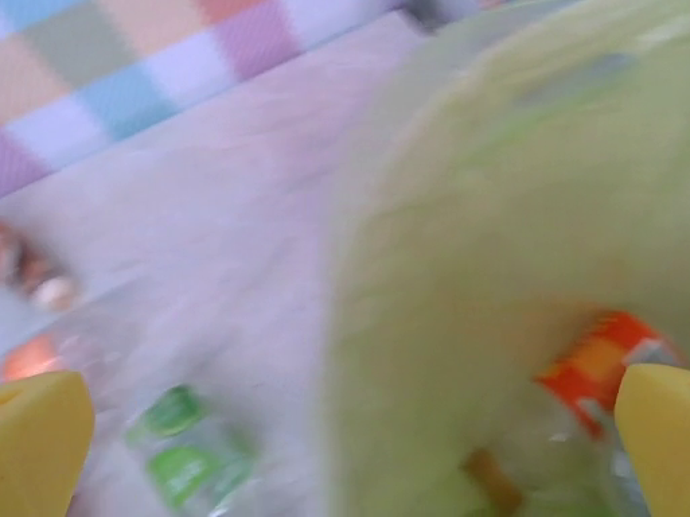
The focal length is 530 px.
In the camera image, which side of the orange-labelled bottle at pixel <605, 364>, right or left, is the one nearer the gripper? left
Which side should I shove the bin at pixel <565, 167> from, left or right, so it slides out of the frame across the closer side edge? left
When the gripper slides sideways to push the orange-labelled bottle at pixel <605, 364>, which side of the gripper trails, right or left, from the camera's view? left
If I pad the canvas so the bin at pixel <565, 167> ends up centred, which side needs no padding, right or left? left
